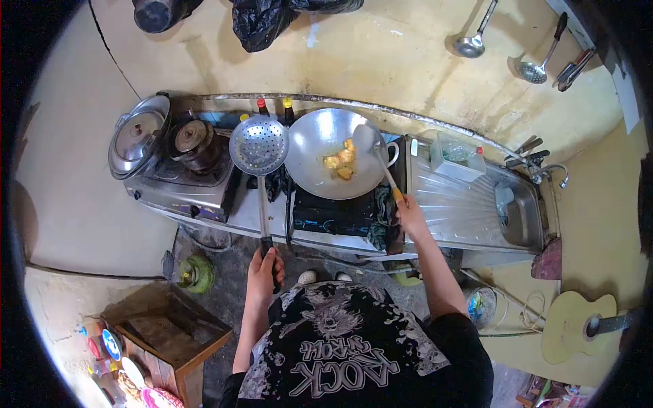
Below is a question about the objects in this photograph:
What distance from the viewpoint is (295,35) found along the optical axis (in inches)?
17.57

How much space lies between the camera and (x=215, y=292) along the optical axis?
115.1cm

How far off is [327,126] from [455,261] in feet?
5.070

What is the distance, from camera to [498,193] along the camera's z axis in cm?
77.5

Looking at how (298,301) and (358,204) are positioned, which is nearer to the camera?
(298,301)

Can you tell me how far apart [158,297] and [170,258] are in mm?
336

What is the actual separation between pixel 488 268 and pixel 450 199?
1068 millimetres

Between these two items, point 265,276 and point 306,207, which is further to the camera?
point 306,207

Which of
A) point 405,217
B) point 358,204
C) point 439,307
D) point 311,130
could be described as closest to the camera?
point 439,307

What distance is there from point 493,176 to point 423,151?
1.346ft

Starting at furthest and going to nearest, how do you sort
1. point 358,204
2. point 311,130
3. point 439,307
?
point 358,204
point 311,130
point 439,307

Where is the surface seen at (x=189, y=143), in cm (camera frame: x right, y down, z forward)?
(-49.6, -21.2, 56.7)

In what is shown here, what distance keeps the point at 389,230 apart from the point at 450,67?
0.609 metres

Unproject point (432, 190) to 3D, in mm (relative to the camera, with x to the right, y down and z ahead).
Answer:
(380, -58, 757)

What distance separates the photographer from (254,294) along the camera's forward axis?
1.121 ft

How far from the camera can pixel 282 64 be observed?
22.17 inches

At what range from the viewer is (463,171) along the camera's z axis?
76.2 cm

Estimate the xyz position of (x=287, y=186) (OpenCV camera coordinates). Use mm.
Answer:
(-182, -73, 792)

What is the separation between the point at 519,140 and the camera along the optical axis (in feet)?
2.098

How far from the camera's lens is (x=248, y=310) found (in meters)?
0.331

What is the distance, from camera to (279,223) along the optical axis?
0.821 m

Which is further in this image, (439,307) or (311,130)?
(311,130)

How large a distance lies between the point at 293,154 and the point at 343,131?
202 mm
